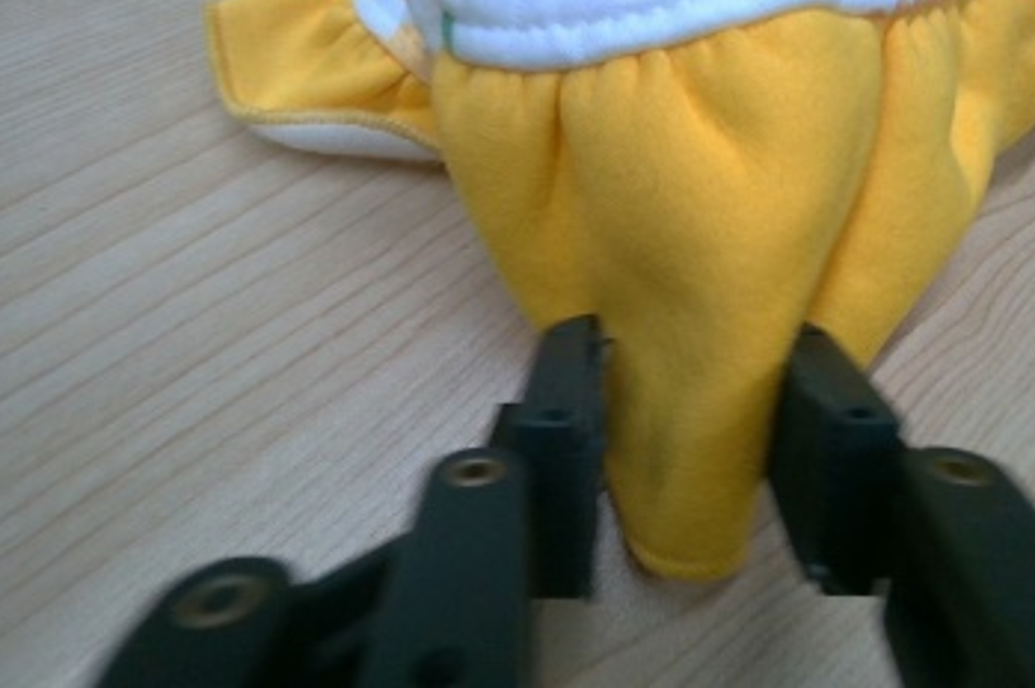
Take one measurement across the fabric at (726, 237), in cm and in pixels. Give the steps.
Physical size ~ 7.8 cm
Endpoints: (726, 19), (726, 570)
Apparent size = 570 - 19 = 551 px
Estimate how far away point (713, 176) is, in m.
0.076
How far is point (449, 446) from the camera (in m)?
0.111
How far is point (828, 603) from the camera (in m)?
0.103
